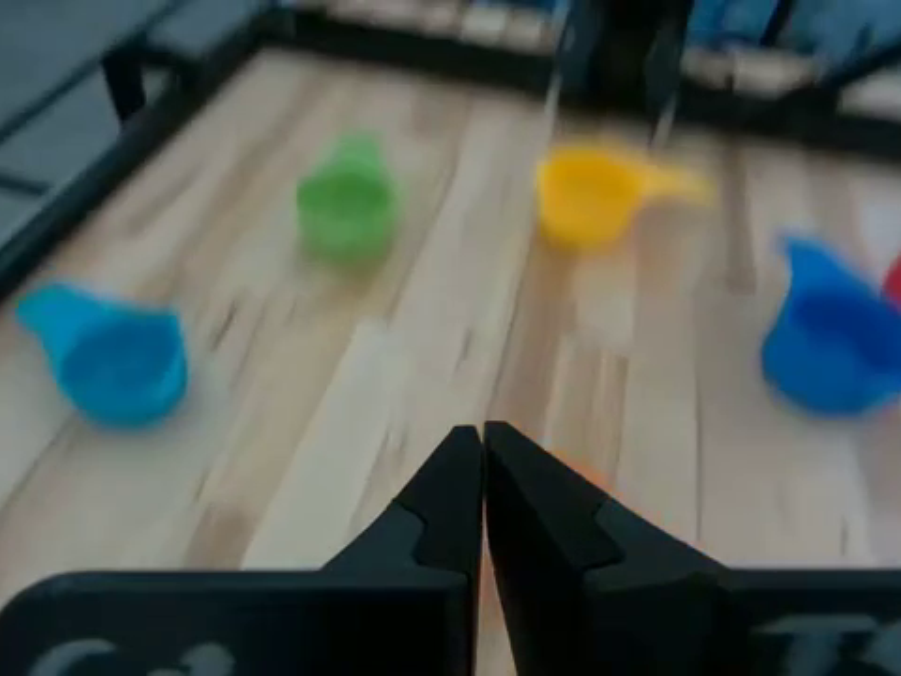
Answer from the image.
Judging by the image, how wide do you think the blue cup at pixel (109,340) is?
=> 0.083 meters.
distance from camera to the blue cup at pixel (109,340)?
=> 0.346 meters.
